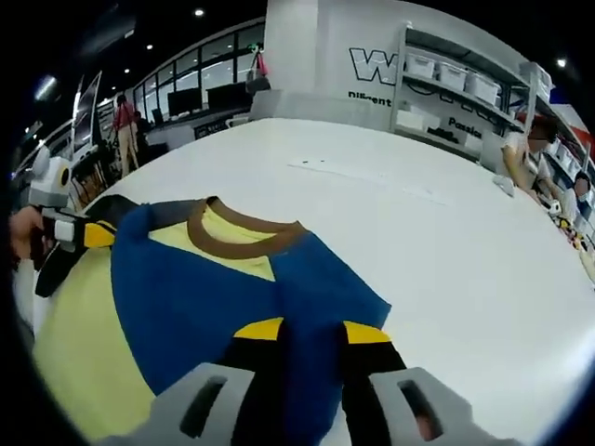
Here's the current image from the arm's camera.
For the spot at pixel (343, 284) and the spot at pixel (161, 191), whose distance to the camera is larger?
the spot at pixel (161, 191)
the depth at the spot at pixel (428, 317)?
12.4 cm
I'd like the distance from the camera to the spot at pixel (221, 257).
15.9 cm
